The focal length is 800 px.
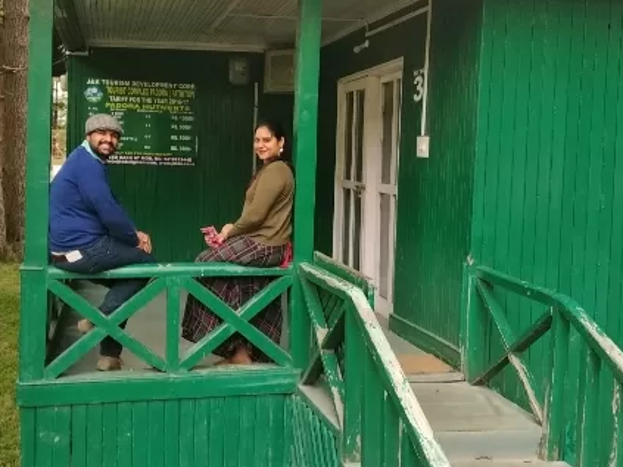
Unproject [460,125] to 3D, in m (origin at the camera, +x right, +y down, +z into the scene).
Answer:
(0.89, -0.64, 4.76)

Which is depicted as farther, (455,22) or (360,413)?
(455,22)

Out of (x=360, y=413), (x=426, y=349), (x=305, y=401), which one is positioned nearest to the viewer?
(x=360, y=413)

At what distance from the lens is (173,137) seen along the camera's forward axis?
8135 millimetres

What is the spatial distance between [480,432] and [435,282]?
4.34 feet

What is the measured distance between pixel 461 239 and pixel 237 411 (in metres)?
1.62

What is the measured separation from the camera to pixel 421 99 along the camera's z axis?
534 cm

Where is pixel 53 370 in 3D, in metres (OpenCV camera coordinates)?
(-1.32, 0.70, 4.09)

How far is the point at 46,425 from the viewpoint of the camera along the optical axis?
4.13 meters

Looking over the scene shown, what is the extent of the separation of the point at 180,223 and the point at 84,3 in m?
2.77

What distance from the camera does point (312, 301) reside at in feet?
13.8

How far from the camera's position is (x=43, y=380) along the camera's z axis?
4.09 metres

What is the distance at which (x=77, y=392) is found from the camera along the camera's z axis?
163 inches

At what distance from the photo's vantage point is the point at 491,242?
4.62 m

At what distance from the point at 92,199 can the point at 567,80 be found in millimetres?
2797

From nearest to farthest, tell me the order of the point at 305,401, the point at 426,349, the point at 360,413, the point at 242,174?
the point at 360,413 → the point at 305,401 → the point at 426,349 → the point at 242,174

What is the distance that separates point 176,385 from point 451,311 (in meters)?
1.72

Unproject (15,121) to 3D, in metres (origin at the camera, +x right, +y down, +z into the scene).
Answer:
(-4.89, -1.85, 12.94)

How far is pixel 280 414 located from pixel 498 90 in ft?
7.23

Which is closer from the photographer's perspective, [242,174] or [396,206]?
[396,206]

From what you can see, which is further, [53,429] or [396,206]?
[396,206]

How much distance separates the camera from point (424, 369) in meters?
4.83

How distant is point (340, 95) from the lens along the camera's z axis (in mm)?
7348
